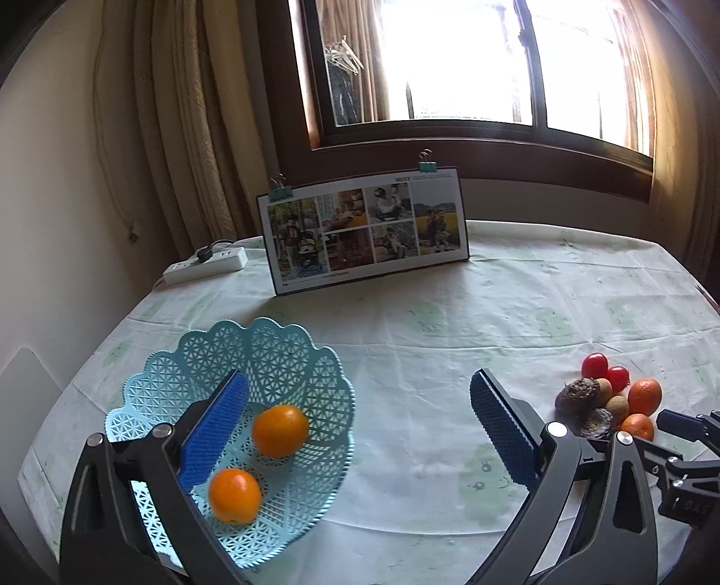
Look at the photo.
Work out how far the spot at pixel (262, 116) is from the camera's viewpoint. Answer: The photo places the spot at pixel (262, 116) at a depth of 670mm.
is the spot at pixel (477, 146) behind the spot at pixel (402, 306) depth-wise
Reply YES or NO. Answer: YES
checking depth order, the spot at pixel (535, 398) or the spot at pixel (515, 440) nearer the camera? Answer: In the comparison between the spot at pixel (535, 398) and the spot at pixel (515, 440), the closer to the camera is the spot at pixel (515, 440).
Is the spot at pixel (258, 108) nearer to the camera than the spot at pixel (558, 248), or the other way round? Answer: Of the two, the spot at pixel (558, 248) and the spot at pixel (258, 108), the one nearest the camera is the spot at pixel (558, 248).
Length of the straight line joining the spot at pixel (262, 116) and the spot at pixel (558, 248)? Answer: Measured in 3D, the distance from the spot at pixel (262, 116) to the spot at pixel (558, 248) is 835mm.
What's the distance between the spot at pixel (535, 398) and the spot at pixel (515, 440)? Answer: The direct distance between the spot at pixel (535, 398) and the spot at pixel (515, 440) works out to 168mm.
